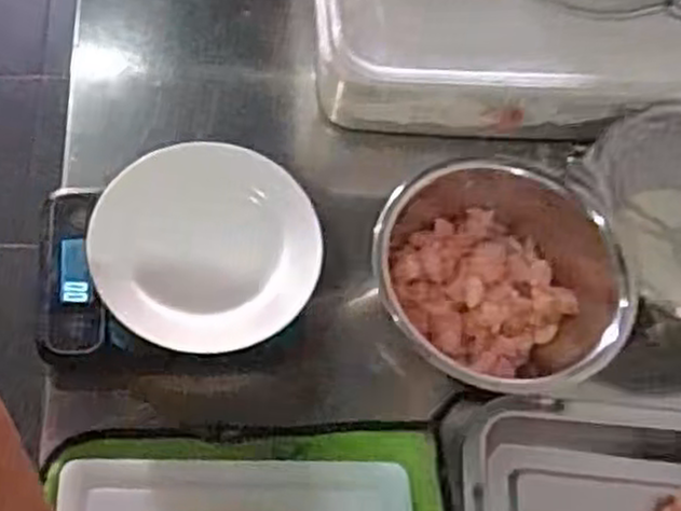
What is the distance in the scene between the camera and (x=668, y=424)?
62.1cm

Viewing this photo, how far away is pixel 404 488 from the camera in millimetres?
589

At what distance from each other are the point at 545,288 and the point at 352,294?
0.569 feet

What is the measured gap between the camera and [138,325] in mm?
573

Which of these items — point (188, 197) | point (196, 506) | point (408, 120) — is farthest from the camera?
point (408, 120)

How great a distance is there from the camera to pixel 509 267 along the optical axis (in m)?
0.660

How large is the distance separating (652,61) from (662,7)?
53 millimetres

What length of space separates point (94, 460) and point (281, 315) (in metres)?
0.165

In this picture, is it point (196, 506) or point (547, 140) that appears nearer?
point (196, 506)

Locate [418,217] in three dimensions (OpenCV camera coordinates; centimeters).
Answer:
(5.7, -3.0, 66.3)

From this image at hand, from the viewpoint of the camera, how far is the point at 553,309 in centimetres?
65.8

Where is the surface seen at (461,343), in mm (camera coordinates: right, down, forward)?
(86, 65, 641)

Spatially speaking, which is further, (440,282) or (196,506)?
(440,282)

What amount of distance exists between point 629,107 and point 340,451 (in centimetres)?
35.5

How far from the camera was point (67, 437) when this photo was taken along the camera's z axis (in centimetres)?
57.1

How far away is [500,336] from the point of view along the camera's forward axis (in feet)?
2.098

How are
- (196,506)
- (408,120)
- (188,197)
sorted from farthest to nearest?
(408,120) > (188,197) > (196,506)

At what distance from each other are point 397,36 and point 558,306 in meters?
0.244

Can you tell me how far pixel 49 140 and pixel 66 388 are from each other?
1.292 meters

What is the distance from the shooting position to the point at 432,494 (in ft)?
1.957

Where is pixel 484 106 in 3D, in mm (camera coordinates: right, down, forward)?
(111, -119, 691)

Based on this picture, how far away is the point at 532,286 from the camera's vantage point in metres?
0.659

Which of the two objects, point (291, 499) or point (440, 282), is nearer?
point (291, 499)
